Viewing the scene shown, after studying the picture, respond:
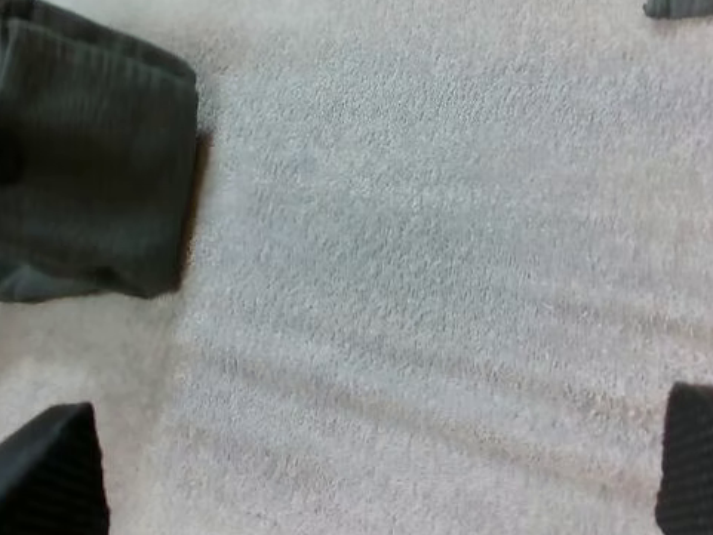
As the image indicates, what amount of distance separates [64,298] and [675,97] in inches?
16.41

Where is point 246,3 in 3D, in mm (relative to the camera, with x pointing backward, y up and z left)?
(-632, 186, 77)

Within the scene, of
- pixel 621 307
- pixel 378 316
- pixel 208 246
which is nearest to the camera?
pixel 621 307

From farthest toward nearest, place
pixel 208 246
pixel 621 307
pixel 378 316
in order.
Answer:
pixel 208 246 → pixel 378 316 → pixel 621 307

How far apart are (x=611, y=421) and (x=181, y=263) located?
0.295 metres

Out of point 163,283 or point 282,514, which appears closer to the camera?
point 282,514

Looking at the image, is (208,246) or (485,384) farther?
(208,246)

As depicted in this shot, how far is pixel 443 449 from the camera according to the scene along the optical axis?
43.2 centimetres

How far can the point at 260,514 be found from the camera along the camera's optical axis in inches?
18.78

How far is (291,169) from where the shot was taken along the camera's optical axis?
553mm

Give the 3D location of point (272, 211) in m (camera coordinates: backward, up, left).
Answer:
(-0.550, 0.035, 0.052)

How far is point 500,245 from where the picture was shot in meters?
0.454

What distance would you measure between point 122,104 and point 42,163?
61 mm

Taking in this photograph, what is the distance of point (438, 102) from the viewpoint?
0.507 meters

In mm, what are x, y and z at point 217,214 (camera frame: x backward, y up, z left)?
(-575, 34, 89)

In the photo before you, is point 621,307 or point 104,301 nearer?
point 621,307

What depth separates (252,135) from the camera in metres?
0.583

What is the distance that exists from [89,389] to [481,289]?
0.909ft

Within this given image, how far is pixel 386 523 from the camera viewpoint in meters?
0.436

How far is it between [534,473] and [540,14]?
0.799 ft

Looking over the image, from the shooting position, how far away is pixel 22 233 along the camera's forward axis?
0.526 m

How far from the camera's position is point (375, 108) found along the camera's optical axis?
0.532 metres

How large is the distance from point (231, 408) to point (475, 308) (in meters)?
0.156
